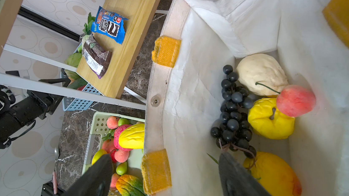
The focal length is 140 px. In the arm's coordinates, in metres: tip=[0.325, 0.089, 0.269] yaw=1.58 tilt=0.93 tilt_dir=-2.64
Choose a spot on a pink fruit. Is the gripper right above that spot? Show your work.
Pink fruit: at (294, 100)
Spot straight below the gripper: (222, 141)
Gap right in the image ≈ 0.102 m
Gap up in the image ≈ 0.050 m
Image right, in the arm's axes = (cos(yaw), sin(yaw)) = (cos(1.58), sin(1.58)) = (-0.009, 1.000)
Image up, in the arm's axes = (-sin(yaw), cos(yaw)) = (-1.000, -0.009)
Move = gap right * image right + gap up * image up = 0.102 * (-0.009, 1.000) + 0.050 * (-1.000, -0.009) = (-0.051, 0.102) m
Goal = tip + move = (0.325, 0.089) + (-0.051, 0.102) = (0.274, 0.191) m
Length of the move = sqrt((-0.051)^2 + 0.102^2) = 0.114 m
Lined up (within 0.02 m)? 0.114 >= 0.02, so no
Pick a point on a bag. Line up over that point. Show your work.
Bag: at (193, 86)
Spot straight below the gripper: (222, 141)
Gap right in the image ≈ -0.029 m
Gap up in the image ≈ 0.086 m
Image right, in the arm's axes = (cos(yaw), sin(yaw)) = (cos(1.58), sin(1.58)) = (-0.009, 1.000)
Image up, in the arm's axes = (-sin(yaw), cos(yaw)) = (-1.000, -0.009)
Move = gap right * image right + gap up * image up = -0.029 * (-0.009, 1.000) + 0.086 * (-1.000, -0.009) = (-0.086, -0.030) m
Goal = tip + move = (0.325, 0.089) + (-0.086, -0.030) = (0.239, 0.059) m
Length of the move = sqrt((-0.086)^2 + (-0.030)^2) = 0.091 m
Lined up before the move (within 0.02 m)? 0.091 >= 0.02, so no
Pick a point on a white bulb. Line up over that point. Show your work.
White bulb: at (261, 73)
Spot straight below the gripper: (222, 141)
Gap right in the image ≈ 0.075 m
Gap up in the image ≈ 0.100 m
Image right, in the arm's axes = (cos(yaw), sin(yaw)) = (cos(1.58), sin(1.58)) = (-0.009, 1.000)
Image up, in the arm's axes = (-sin(yaw), cos(yaw)) = (-1.000, -0.009)
Move = gap right * image right + gap up * image up = 0.075 * (-0.009, 1.000) + 0.100 * (-1.000, -0.009) = (-0.101, 0.074) m
Goal = tip + move = (0.325, 0.089) + (-0.101, 0.074) = (0.224, 0.163) m
Length of the move = sqrt((-0.101)^2 + 0.074^2) = 0.125 m
Lined up before the move (within 0.02 m)? 0.125 >= 0.02, so no
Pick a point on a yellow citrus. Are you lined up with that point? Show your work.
Yellow citrus: at (270, 121)
Spot straight below the gripper: (222, 141)
Gap right in the image ≈ 0.074 m
Gap up in the image ≈ 0.027 m
Image right, in the arm's axes = (cos(yaw), sin(yaw)) = (cos(1.58), sin(1.58)) = (-0.009, 1.000)
Image up, in the arm's axes = (-sin(yaw), cos(yaw)) = (-1.000, -0.009)
Move = gap right * image right + gap up * image up = 0.074 * (-0.009, 1.000) + 0.027 * (-1.000, -0.009) = (-0.028, 0.074) m
Goal = tip + move = (0.325, 0.089) + (-0.028, 0.074) = (0.297, 0.163) m
Length of the move = sqrt((-0.028)^2 + 0.074^2) = 0.079 m
Lined up (within 0.02 m)? 0.079 >= 0.02, so no
